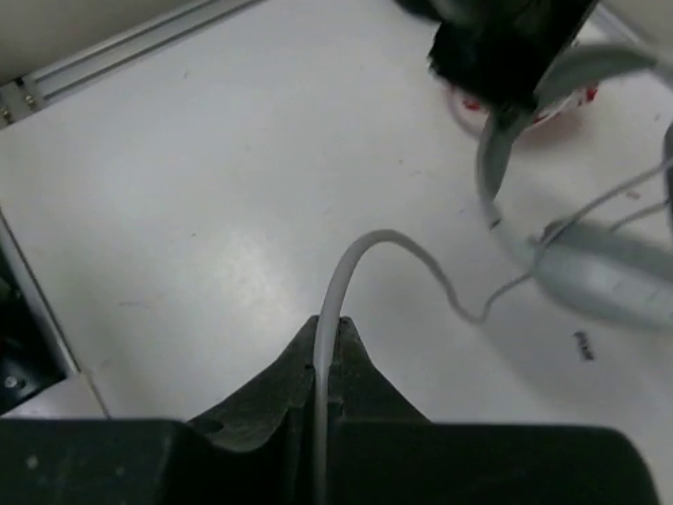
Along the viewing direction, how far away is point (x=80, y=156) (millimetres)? About 570 millimetres.
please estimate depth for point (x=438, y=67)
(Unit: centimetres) About 34.3 centimetres.
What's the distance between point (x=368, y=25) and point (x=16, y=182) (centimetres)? About 43.2 centimetres.
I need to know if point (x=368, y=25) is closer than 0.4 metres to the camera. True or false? False.
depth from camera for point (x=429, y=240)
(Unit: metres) About 0.529 metres.
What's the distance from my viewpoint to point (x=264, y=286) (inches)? About 20.1 inches.
